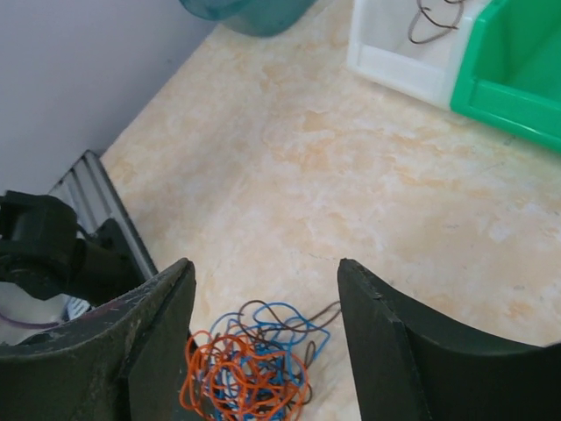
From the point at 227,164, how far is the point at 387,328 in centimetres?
38.9

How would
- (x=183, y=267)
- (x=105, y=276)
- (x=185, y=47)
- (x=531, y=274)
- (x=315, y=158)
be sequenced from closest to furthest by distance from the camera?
1. (x=183, y=267)
2. (x=531, y=274)
3. (x=315, y=158)
4. (x=105, y=276)
5. (x=185, y=47)

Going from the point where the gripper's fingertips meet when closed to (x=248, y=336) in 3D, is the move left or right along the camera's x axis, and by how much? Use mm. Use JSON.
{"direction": "left", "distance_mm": 22}

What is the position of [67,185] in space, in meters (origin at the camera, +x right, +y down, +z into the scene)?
(-0.364, -0.043, 0.642)

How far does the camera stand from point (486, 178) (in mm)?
290

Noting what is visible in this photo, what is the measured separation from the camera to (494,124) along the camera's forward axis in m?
0.277

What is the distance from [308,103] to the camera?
16.91 inches

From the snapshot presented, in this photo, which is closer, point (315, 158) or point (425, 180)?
point (425, 180)

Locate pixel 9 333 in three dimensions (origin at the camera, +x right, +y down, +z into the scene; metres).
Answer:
(-0.384, 0.174, 0.525)

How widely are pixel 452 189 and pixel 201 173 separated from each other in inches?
11.60

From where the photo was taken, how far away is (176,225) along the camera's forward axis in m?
0.454

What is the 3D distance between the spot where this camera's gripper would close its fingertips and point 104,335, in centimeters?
8.1

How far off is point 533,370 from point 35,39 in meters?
0.686

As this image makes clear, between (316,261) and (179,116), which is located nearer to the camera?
(316,261)

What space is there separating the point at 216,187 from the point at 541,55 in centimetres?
33.4

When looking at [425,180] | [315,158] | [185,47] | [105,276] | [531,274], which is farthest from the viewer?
[185,47]

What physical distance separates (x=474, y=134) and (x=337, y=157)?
0.398 ft

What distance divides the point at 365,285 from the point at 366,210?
0.227 metres

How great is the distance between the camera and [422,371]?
6.7 cm

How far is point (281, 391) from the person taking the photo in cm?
28.1

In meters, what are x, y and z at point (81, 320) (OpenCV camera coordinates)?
(-0.046, 0.025, 0.086)

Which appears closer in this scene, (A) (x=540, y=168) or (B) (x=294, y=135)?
(A) (x=540, y=168)

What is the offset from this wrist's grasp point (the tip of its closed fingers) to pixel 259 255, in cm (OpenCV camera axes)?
(-1.6, 2.3, 22.2)

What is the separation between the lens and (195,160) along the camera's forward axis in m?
0.493

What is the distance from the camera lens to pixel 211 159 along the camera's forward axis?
1.563ft

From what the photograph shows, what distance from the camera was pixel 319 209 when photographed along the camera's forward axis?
1.173 ft

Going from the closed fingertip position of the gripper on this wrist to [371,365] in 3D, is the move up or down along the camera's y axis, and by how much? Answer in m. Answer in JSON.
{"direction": "down", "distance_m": 0.019}
